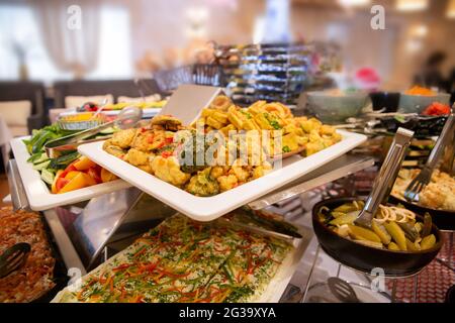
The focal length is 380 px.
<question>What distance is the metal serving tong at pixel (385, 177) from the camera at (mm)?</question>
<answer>687 millimeters.</answer>
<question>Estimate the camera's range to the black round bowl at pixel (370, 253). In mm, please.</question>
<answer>658 millimeters.</answer>
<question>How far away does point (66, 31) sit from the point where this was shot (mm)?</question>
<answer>571 millimeters.</answer>
